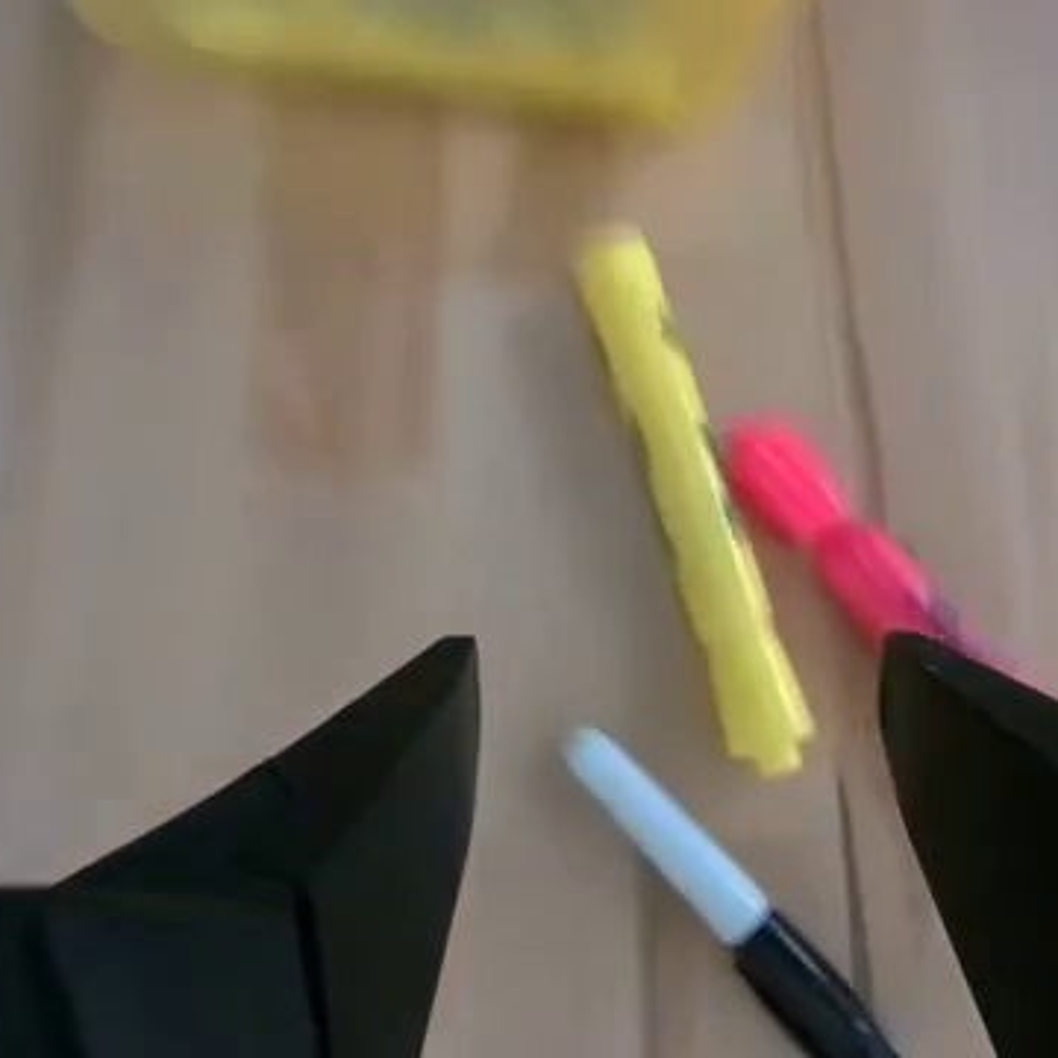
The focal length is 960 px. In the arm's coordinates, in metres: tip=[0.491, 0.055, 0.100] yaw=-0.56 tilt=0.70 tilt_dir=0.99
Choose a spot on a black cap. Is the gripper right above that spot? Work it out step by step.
Black cap: at (809, 988)
Where the gripper would land: (652, 765)
Offset right in the picture ≈ 0.030 m
Offset up in the picture ≈ -0.042 m
Picture right, in the arm's axes = (cos(yaw), sin(yaw)) = (cos(-0.56), sin(-0.56)) = (0.847, -0.531)
Picture up, in the arm's axes = (-sin(yaw), cos(yaw)) = (0.531, 0.847)
Move = offset right · picture right + offset up · picture up = 0.030 · (0.847, -0.531) + (-0.042) · (0.531, 0.847) = (0.003, -0.052) m
Goal = tip + move = (0.491, 0.055) + (0.003, -0.052) = (0.494, 0.003) m
Length of the move = √(0.003² + (-0.052)²) = 0.052 m
Lined up (within 0.02 m)? 0.052 ≥ 0.02, so no
